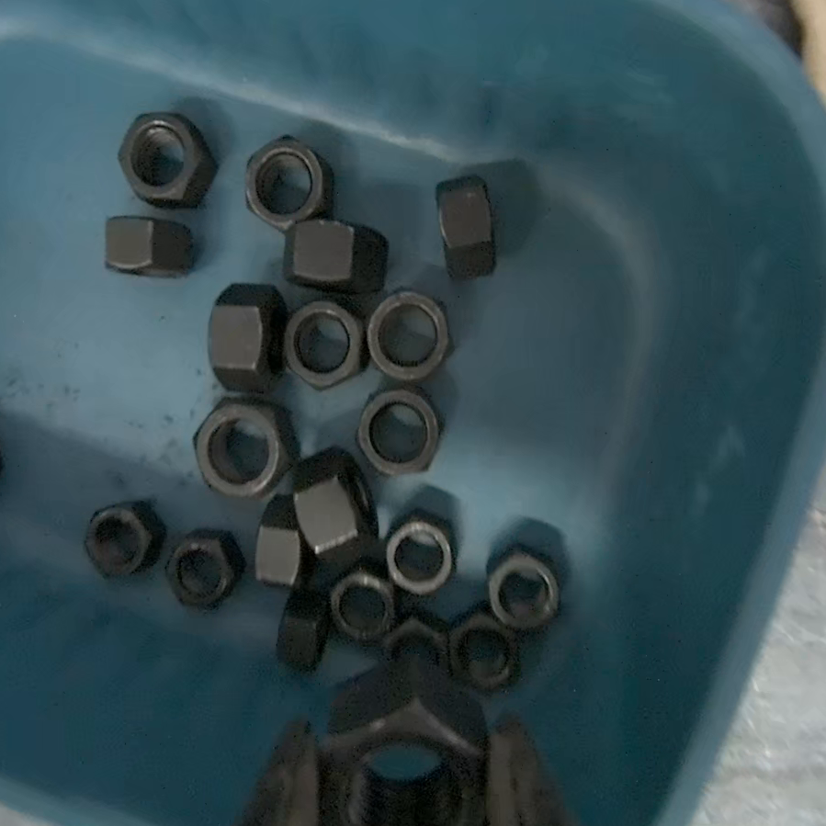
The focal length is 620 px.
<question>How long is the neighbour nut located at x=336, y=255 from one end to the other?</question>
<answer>1.0 inches.</answer>
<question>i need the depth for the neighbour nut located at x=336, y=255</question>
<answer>5.6 inches.</answer>
